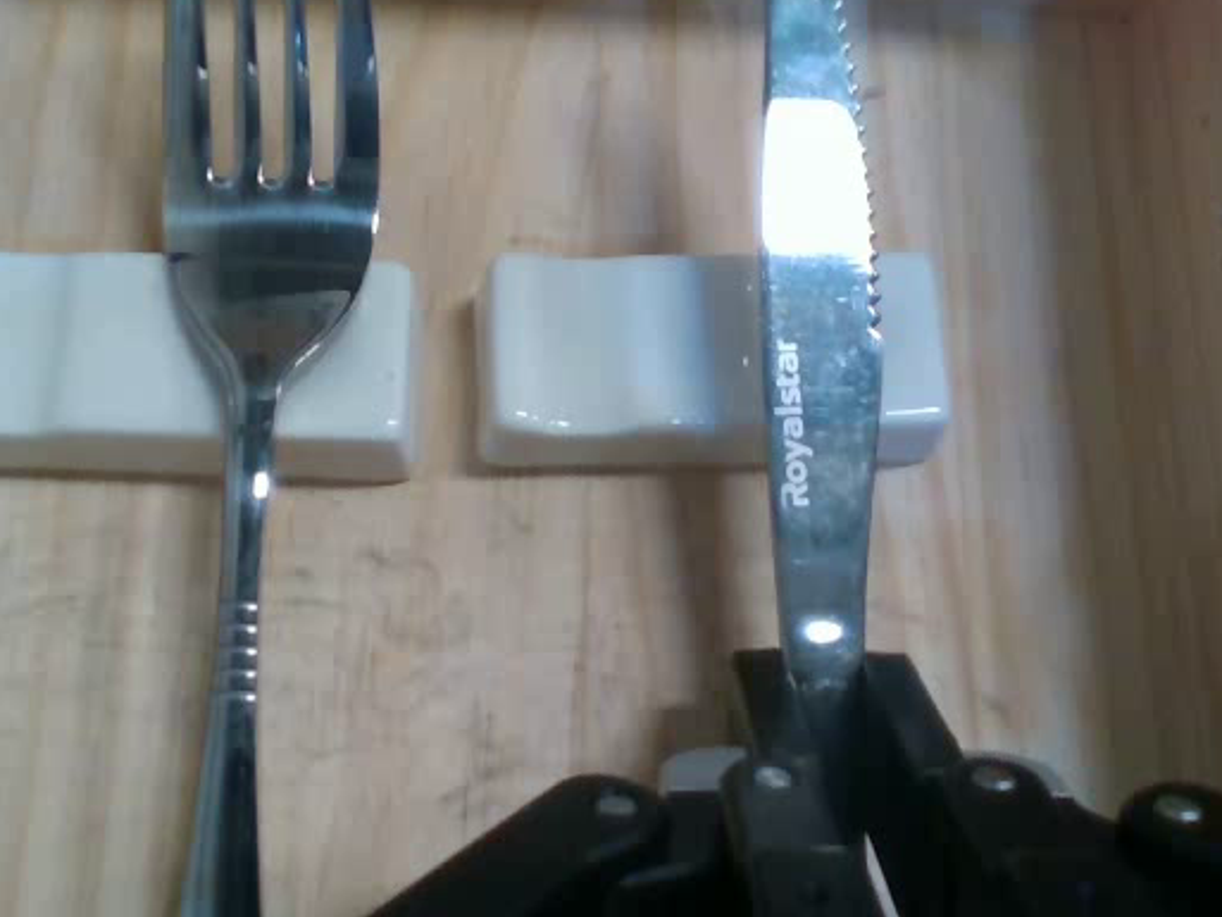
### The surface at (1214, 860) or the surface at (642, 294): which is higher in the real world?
the surface at (1214, 860)

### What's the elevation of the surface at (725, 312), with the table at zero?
~1.6 cm

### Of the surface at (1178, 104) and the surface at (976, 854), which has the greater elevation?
the surface at (976, 854)

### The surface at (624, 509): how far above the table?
~0.0 cm

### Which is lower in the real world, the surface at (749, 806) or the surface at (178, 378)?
the surface at (178, 378)

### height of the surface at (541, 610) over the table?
~0.0 cm

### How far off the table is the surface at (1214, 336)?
~1.8 cm

